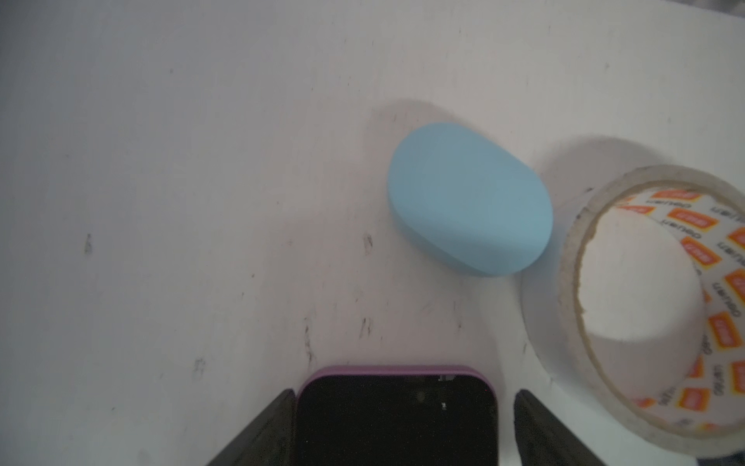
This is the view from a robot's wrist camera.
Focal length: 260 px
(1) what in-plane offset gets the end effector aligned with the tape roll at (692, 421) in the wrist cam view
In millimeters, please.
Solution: Right by 103 mm / down by 2 mm.
